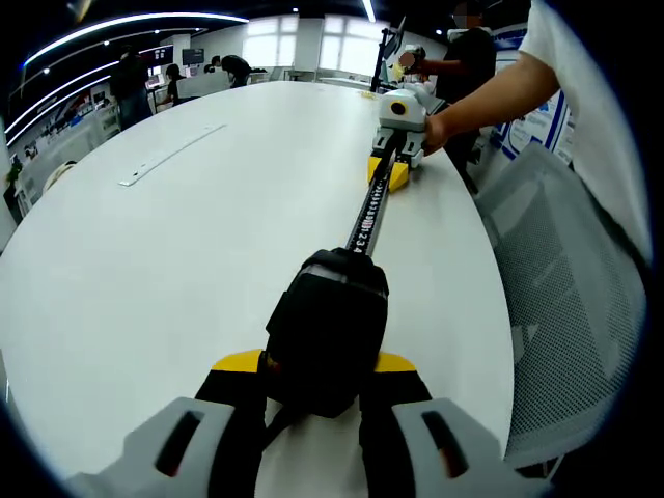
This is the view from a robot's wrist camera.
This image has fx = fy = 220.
the depth at pixel <396, 183>?
1. 7.4 cm
2. 14.4 cm
3. 28.1 cm
3
the depth at pixel <287, 243>?
1. 20.7 cm
2. 40.9 cm
1
the depth at pixel <298, 247>?
1. 20.5 cm
2. 5.5 cm
3. 10.7 cm
1
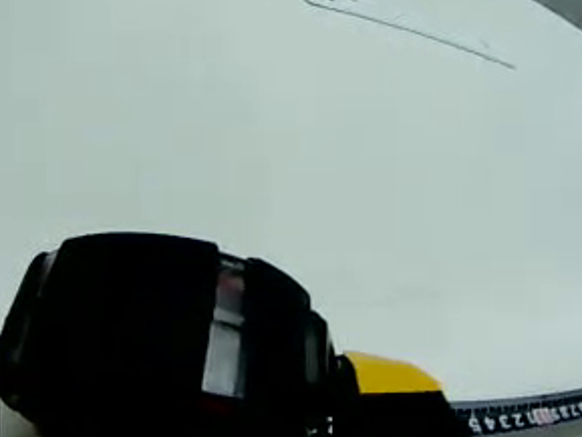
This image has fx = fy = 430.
the depth at pixel <105, 21>?
1. 27.1 cm
2. 58.3 cm
1
the depth at pixel <486, 427>?
1. 7.5 cm
2. 3.5 cm
3. 16.0 cm
3
the depth at pixel <222, 117>?
1. 16.3 cm
2. 11.1 cm
3. 23.9 cm
4. 7.5 cm
3
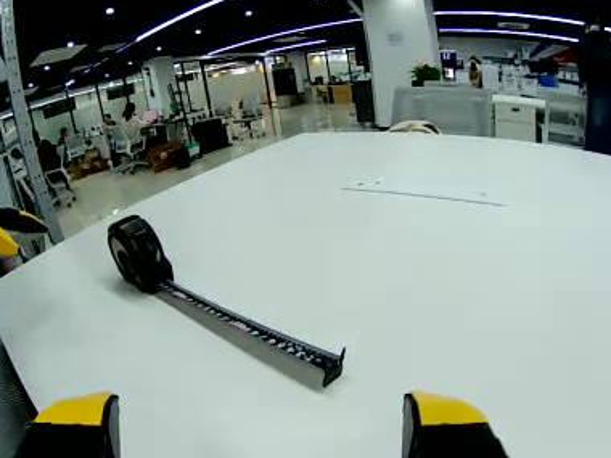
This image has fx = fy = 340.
the depth at pixel <322, 111>?
1. 553.8 cm
2. 1027.1 cm
1
the depth at pixel <262, 150>?
1. 107.6 cm
2. 61.7 cm
1
the depth at pixel <317, 343>?
1. 122.6 cm
2. 57.9 cm
3. 12.9 cm
4. 27.4 cm
4
